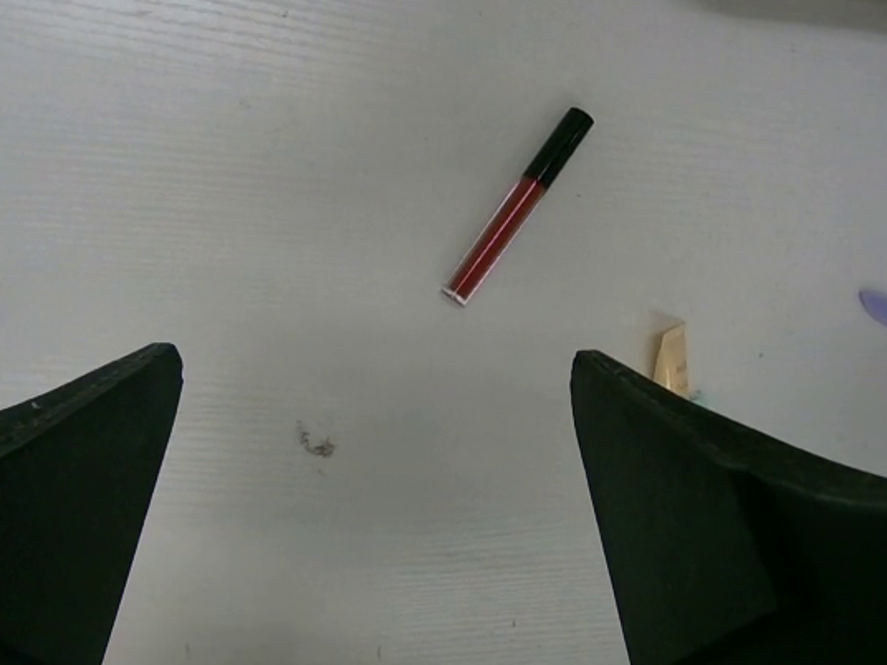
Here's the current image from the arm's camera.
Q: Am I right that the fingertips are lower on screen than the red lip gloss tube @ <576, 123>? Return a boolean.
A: True.
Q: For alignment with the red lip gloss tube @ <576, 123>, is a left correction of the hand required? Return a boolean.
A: false
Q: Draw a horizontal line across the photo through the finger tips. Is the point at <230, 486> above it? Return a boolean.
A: False.
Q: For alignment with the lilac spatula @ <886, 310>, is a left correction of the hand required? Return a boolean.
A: false
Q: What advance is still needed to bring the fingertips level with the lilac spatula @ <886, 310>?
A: About 13.2cm along the axis.
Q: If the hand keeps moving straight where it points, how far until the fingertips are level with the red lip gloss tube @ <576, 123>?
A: The red lip gloss tube @ <576, 123>: 16.0cm.
